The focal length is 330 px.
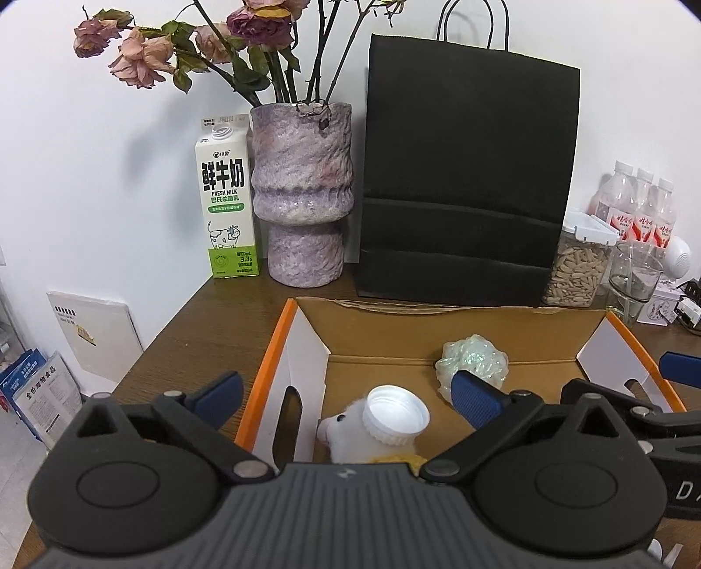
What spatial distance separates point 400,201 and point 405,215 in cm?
1.7

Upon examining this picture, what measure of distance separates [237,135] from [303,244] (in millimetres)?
175

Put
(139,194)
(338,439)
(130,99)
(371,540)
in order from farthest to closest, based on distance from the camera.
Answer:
(139,194) > (130,99) > (338,439) > (371,540)

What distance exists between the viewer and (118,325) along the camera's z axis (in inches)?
28.37

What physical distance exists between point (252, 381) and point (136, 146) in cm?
51.4

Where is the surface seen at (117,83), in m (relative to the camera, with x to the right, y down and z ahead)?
(-0.447, -0.409, 0.416)

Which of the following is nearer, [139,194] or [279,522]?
[279,522]

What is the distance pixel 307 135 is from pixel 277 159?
46mm

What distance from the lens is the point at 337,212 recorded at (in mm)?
392

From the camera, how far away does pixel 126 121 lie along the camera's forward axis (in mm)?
457

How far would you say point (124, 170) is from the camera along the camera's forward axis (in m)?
0.509

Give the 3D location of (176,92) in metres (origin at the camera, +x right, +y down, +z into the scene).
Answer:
(-0.295, -0.347, 0.429)

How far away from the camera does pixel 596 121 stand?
1.166 ft

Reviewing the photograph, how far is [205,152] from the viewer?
1.239 ft

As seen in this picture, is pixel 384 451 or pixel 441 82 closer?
pixel 384 451

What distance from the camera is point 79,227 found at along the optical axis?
0.591 meters

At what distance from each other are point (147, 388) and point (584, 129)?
684 mm

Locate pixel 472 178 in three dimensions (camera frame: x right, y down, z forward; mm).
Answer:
(146, -134, 346)

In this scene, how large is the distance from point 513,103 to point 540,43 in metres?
0.188

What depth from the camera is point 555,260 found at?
0.383 meters

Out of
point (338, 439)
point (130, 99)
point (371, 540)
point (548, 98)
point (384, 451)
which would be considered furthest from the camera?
point (130, 99)

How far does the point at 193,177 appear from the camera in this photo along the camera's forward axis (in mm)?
503

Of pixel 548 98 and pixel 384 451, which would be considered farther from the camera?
pixel 548 98
